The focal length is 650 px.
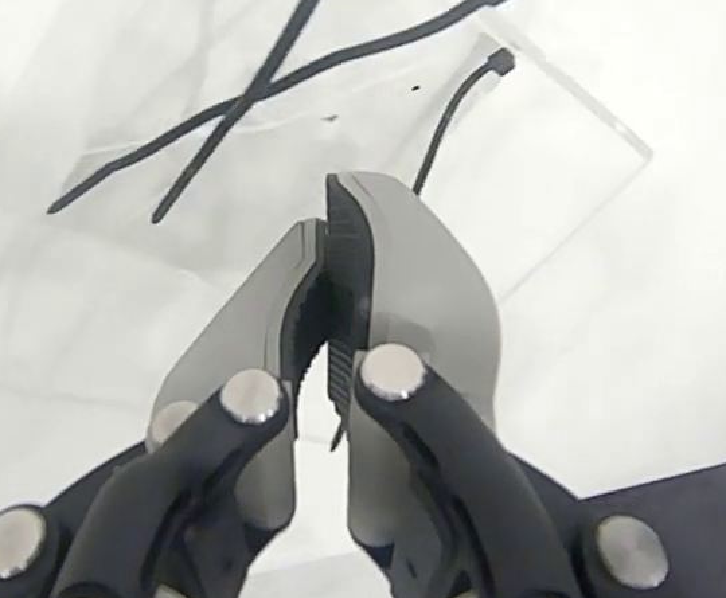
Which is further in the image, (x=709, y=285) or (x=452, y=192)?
(x=709, y=285)

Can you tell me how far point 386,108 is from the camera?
0.142 meters

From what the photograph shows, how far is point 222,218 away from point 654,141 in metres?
0.123

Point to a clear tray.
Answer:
(98,307)

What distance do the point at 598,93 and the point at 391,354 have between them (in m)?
0.110

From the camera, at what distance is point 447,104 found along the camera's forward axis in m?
0.148

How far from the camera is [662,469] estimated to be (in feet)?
1.314

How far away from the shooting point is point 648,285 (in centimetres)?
24.0

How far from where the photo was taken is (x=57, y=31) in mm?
103

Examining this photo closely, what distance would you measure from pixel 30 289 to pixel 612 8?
0.148 m

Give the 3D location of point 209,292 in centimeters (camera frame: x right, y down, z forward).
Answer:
(-3.7, -0.2, 16.2)

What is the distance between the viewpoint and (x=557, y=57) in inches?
5.90

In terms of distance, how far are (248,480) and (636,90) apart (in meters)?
0.143

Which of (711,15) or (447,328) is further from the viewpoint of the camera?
(711,15)

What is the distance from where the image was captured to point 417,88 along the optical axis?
0.464ft

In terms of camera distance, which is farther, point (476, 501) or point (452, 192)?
point (452, 192)

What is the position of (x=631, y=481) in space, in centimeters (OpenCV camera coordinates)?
(15.5, 10.2, 39.4)

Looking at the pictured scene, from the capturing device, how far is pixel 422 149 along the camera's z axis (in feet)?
0.508
